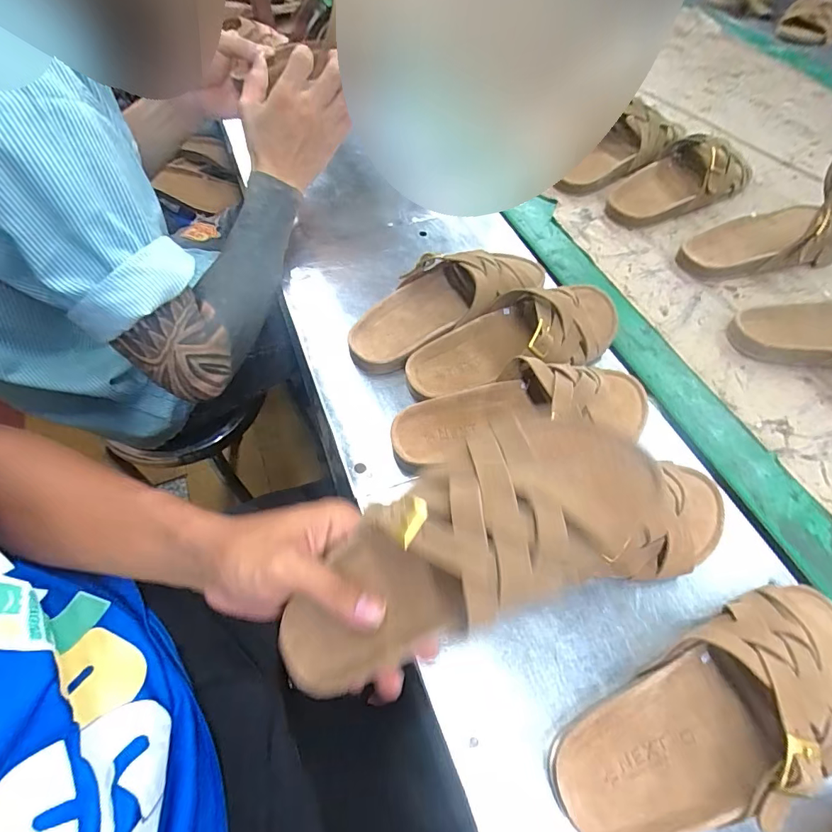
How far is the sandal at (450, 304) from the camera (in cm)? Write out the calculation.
Edge pixels: (354, 363), (532, 261)
Real span ~ 21.7 cm
Span in pixels = sqrt((532 - 354)**2 + (363 - 261)**2) = 205 px
Focal length ~ 440 px
Distance = focal length * real span / span in pixels = 440 * 21.7 / 205 = 46.6 cm
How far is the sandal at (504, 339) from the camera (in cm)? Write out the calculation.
Edge pixels: (408, 359), (616, 314)
Real span ~ 21.1 cm
Span in pixels = sqrt((616 - 408)**2 + (359 - 314)**2) = 213 px
Distance = focal length * real span / span in pixels = 440 * 21.1 / 213 = 43.6 cm
